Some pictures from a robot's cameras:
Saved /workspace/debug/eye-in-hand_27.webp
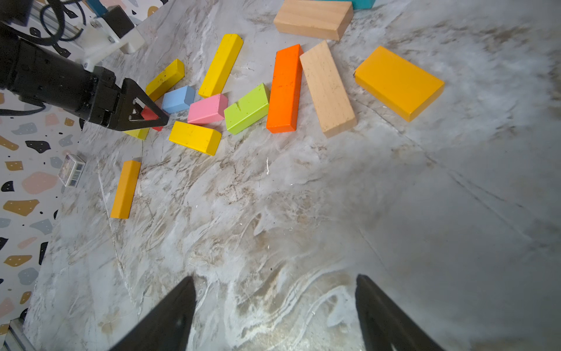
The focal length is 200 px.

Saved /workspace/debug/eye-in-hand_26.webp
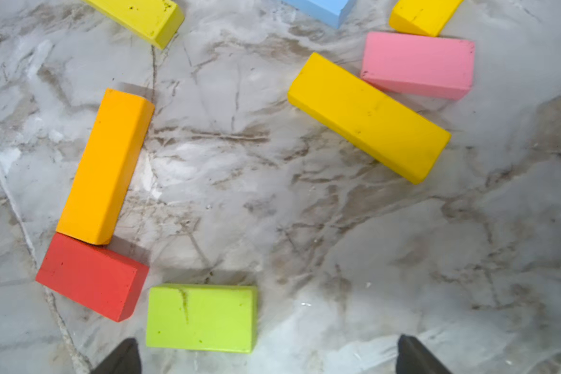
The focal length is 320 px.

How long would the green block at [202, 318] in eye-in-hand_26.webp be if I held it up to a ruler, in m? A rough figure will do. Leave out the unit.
0.06
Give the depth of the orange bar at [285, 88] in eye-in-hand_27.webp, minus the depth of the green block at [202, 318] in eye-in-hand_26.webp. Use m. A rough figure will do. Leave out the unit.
0.03
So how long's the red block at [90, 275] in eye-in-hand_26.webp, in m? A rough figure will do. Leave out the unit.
0.06
